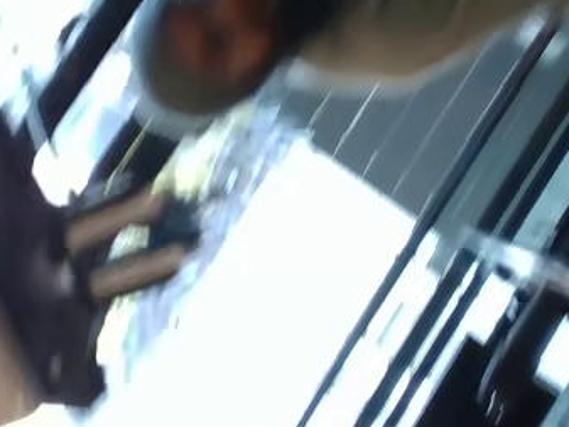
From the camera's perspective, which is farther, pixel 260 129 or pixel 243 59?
pixel 260 129

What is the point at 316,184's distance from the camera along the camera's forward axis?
351.8 cm

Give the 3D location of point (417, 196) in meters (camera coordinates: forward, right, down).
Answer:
(3.587, 0.469, -0.059)

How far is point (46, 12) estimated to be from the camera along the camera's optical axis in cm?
319.3

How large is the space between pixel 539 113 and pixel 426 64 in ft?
5.810

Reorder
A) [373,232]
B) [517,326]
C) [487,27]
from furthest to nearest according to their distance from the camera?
[373,232], [517,326], [487,27]

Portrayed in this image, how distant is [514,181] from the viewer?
3.013 metres

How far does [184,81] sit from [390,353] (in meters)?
1.920

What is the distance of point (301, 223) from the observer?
3497 mm

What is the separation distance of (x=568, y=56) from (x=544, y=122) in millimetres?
218

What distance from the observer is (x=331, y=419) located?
3187 mm

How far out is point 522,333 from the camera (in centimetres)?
238.2

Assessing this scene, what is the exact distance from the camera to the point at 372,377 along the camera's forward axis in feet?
10.442

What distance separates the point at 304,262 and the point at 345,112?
547 mm

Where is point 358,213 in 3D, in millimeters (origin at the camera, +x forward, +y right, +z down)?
(3455, 250, 1)

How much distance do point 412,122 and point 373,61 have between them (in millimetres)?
2135

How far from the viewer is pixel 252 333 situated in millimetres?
3410

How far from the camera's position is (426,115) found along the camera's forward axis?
3560 millimetres

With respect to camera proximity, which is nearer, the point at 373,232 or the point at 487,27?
the point at 487,27

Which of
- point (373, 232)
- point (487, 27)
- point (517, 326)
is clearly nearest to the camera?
point (487, 27)

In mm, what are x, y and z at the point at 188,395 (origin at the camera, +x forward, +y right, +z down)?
(3379, -308, 587)

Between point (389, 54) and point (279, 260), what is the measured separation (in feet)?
6.823
